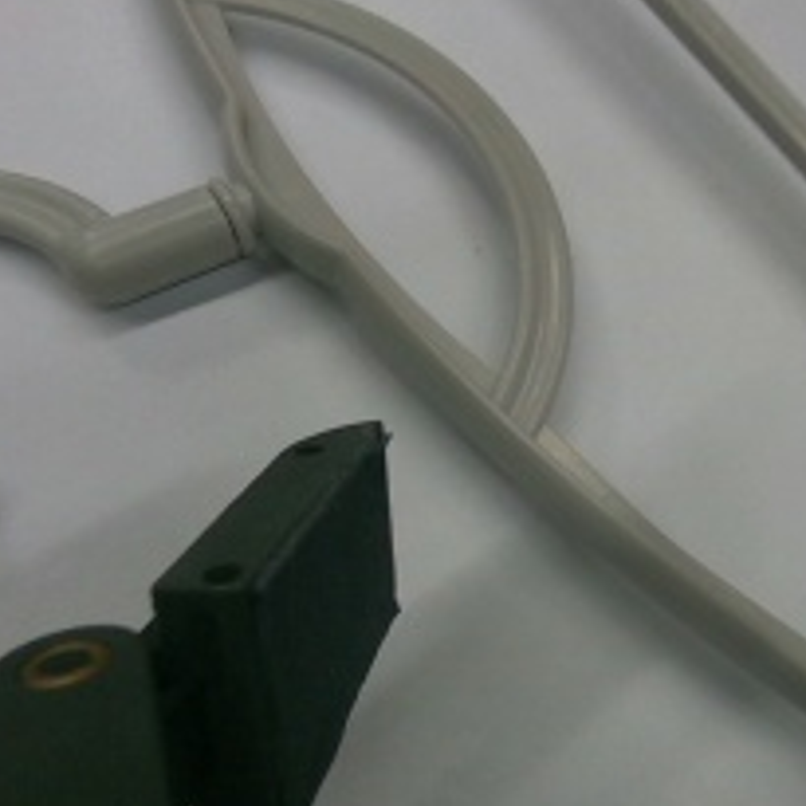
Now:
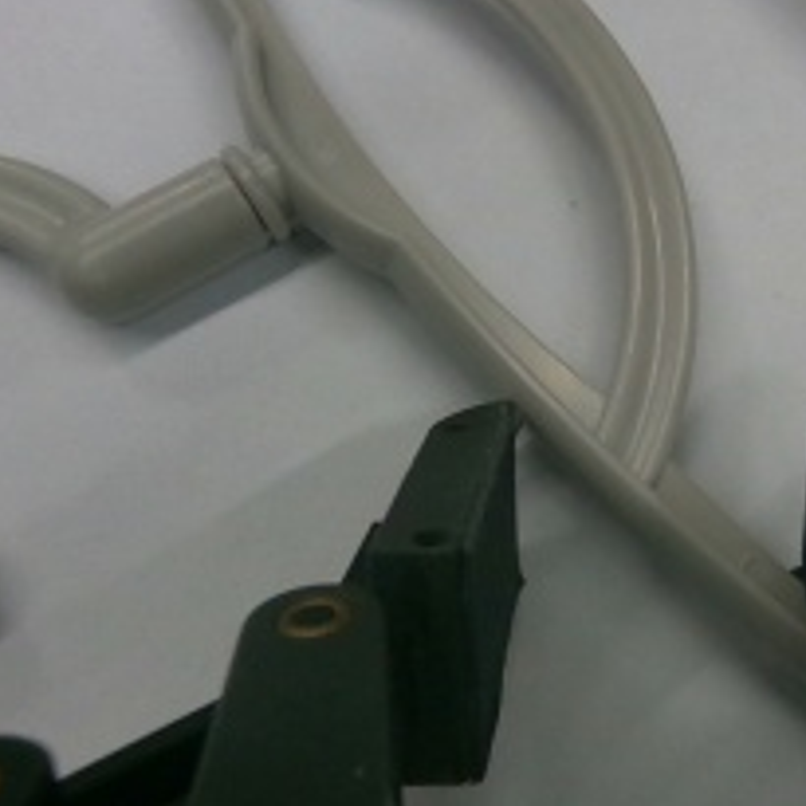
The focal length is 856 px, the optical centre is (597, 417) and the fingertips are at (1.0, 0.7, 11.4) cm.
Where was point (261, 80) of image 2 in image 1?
[242, 136]
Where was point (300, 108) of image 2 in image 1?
[271, 159]
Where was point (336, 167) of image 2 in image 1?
[296, 199]
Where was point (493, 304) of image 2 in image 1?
[414, 311]
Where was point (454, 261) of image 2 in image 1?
[385, 278]
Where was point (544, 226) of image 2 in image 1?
[457, 263]
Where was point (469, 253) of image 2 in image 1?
[398, 280]
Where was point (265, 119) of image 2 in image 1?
[244, 162]
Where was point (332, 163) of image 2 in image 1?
[294, 197]
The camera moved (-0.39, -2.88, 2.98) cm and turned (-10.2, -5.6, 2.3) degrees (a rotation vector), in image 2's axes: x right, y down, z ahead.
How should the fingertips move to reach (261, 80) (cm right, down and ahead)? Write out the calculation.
Match in image 1: (242, 136)
Lens distortion: small
Corrected for the turn = (242, 136) rotated by (10.2, 5.6, -2.3) degrees = (300, -17)
Shift in y = -17 - 80 = -97 px
Pixels from centre = -17 - 417 = -434 px
Depth = (focal length × move down - pixels from centre × move ahead) / shift = (856 × (-2.88) - (-434) × 2.98) / (-97) = (-2465.28 - (-1293.32)) / (-97) = -1171.96 / (-97) = 12.1 cm
Right of the camera = (x - centre x) × depth / focal length = (261 - 597) × 12.1 / 856 = -4.7 cm
Down from the camera = (y - centre y) × depth / focal length = (80 - 417) × 12.1 / 856 = -4.8 cm
Offset = (right, down, depth) - fingertips = (-4.7, -4.8, 12.1) - (1.0, 0.7, 11.4) = (-5.7, -5.5, 0.7) cm
Is that point where the fingertips would close? no
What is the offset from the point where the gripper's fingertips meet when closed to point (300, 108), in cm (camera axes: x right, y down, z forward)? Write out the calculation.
Match in image 1: (271, 159)
Lens distortion: small
Corrected for the turn = (271, 159) rotated by (10.2, 5.6, -2.3) degrees = (331, 6)
Shift in y = 6 - 108 = -102 px
Pixels from centre = 6 - 417 = -411 px
Depth = (focal length × move down - pixels from centre × move ahead) / shift = (856 × (-2.88) - (-411) × 2.98) / (-102) = (-2465.28 - (-1224.78)) / (-102) = -1240.5 / (-102) = 12.2 cm
Right of the camera = (x - centre x) × depth / focal length = (300 - 597) × 12.2 / 856 = -4.2 cm
Down from the camera = (y - centre y) × depth / focal length = (108 - 417) × 12.2 / 856 = -4.4 cm
Offset = (right, down, depth) - fingertips = (-4.2, -4.4, 12.2) - (1.0, 0.7, 11.4) = (-5.2, -5.1, 0.8) cm
Is that point where the fingertips would close? no
